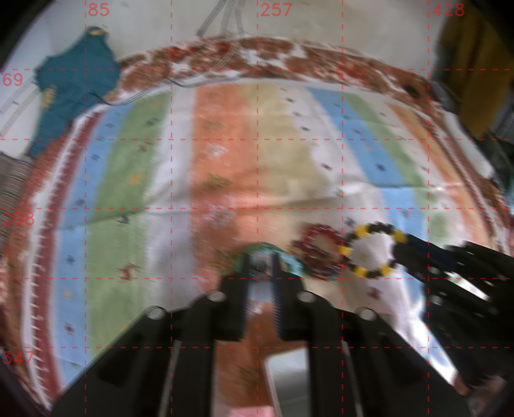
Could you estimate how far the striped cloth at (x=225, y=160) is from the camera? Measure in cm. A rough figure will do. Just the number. 32
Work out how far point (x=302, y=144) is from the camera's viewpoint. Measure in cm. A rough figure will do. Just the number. 36
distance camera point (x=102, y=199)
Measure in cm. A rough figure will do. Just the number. 26
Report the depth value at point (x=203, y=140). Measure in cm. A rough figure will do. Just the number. 34
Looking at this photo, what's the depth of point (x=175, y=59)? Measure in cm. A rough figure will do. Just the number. 52
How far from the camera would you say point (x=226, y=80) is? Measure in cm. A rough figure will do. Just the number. 47
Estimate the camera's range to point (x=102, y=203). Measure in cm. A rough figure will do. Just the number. 26
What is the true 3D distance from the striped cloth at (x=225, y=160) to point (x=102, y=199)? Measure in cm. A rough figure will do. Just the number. 23
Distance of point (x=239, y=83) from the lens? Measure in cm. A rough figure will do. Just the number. 47
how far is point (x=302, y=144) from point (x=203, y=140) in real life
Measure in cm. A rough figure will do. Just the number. 19
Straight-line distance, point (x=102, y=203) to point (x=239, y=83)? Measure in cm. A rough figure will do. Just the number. 46
